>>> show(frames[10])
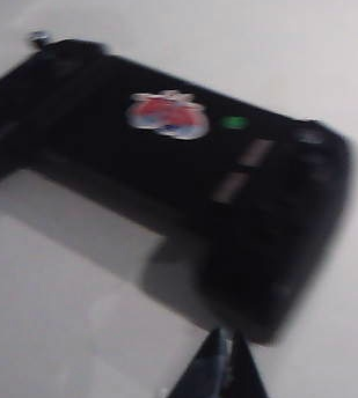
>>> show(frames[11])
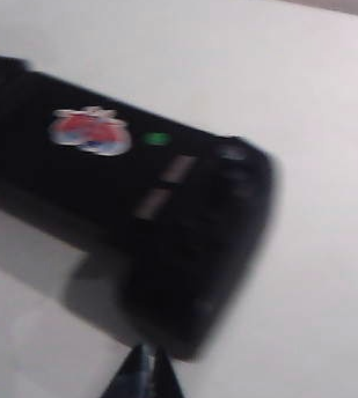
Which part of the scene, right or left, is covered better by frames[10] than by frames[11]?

left

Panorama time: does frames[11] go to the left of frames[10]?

no

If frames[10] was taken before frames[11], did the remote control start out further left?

no

